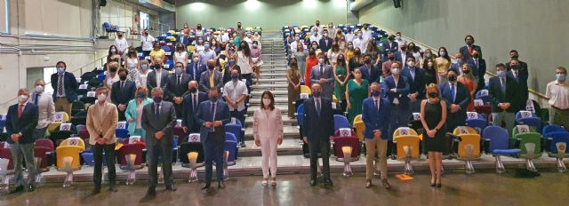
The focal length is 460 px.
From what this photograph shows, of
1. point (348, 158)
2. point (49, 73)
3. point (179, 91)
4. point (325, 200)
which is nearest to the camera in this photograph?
point (325, 200)

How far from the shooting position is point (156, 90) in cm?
782

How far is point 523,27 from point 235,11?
26130 mm

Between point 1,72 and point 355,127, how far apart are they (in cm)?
1063

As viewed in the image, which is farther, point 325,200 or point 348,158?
point 348,158

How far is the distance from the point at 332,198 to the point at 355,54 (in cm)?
618

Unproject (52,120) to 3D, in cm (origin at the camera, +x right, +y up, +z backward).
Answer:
(-502, -38, -990)

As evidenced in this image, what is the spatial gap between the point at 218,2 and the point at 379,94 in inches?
1163

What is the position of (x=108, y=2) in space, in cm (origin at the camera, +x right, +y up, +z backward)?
(-899, 514, -2323)

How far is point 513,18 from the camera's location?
492 inches

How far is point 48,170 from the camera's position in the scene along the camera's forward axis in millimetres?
8914

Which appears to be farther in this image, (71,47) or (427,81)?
(71,47)

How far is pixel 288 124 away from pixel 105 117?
5.25 m

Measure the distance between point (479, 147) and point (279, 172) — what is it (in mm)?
3980

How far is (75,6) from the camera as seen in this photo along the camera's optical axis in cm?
1923

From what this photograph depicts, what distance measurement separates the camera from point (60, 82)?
10828mm

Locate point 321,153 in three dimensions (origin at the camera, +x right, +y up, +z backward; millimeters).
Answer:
(668, -909, -8258)

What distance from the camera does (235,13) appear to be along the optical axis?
3559 centimetres

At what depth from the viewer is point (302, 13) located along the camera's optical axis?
117ft

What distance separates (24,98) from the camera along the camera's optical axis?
27.0 feet

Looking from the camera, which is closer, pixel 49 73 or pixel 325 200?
pixel 325 200

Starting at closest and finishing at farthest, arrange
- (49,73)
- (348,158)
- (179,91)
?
(348,158)
(179,91)
(49,73)

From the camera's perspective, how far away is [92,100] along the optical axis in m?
12.4
